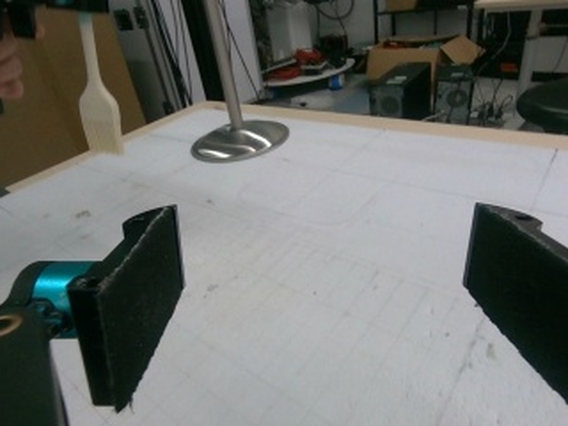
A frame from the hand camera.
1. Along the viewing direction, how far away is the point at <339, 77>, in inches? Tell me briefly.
The point at <339, 77> sits 127.6 inches from the camera.
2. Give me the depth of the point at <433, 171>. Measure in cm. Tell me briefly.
The camera sees the point at <433, 171> at a depth of 41.4 centimeters.
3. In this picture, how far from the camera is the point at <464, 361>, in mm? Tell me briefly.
The camera is separated from the point at <464, 361> by 224 millimeters.
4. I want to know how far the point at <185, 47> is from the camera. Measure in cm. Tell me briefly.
The estimated depth of the point at <185, 47> from the camera is 152.7 centimeters.
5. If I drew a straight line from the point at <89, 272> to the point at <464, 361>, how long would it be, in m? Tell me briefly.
The estimated distance from the point at <464, 361> to the point at <89, 272> is 0.222 meters.
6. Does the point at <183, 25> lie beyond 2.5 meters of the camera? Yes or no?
No
